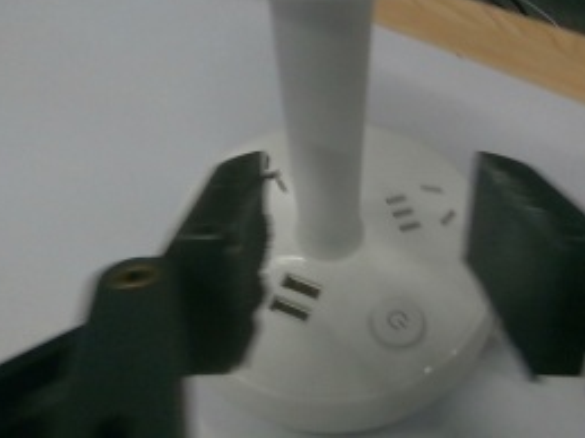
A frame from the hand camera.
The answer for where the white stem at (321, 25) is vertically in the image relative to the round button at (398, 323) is up.
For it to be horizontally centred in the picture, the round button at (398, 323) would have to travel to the left.
